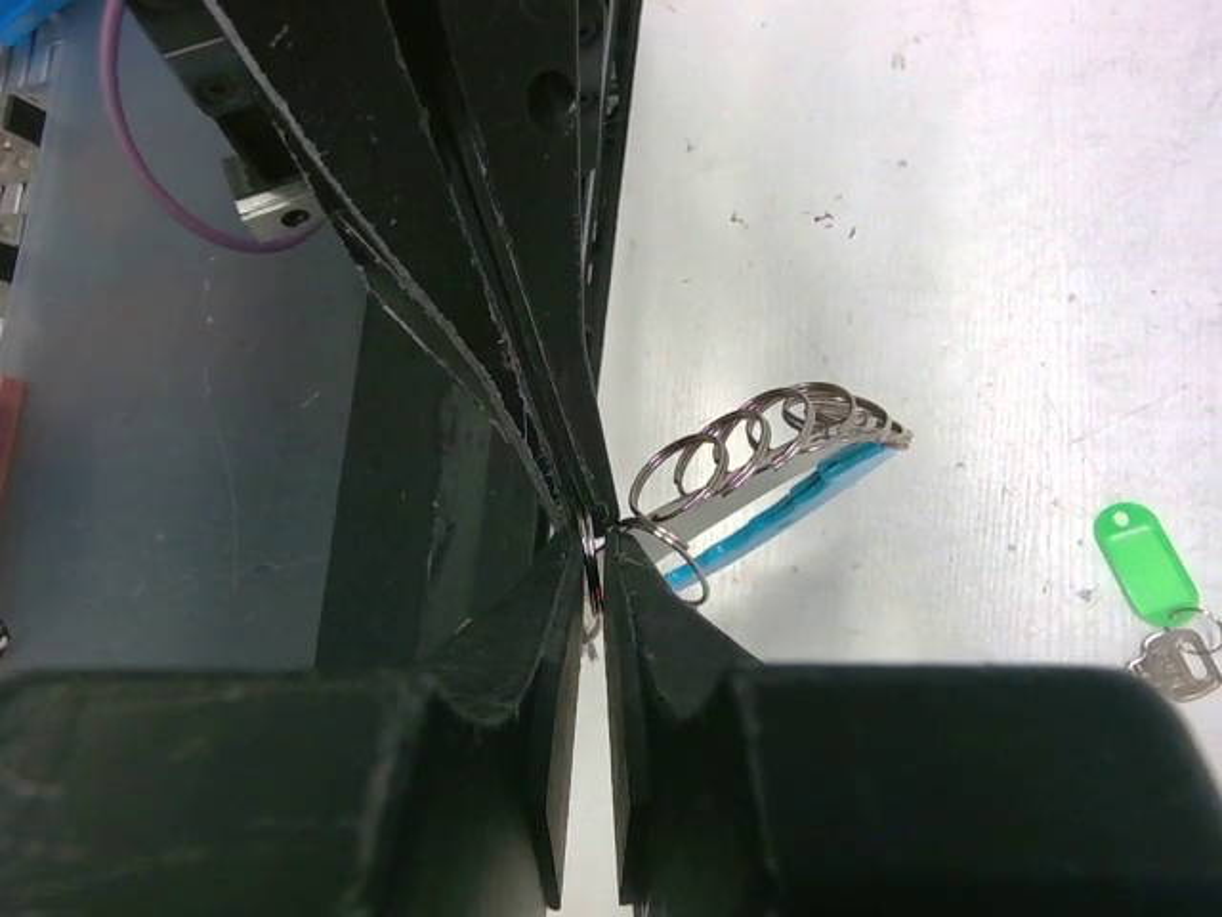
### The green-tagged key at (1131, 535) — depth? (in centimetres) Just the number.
29.2

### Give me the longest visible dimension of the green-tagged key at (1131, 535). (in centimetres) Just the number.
4.8

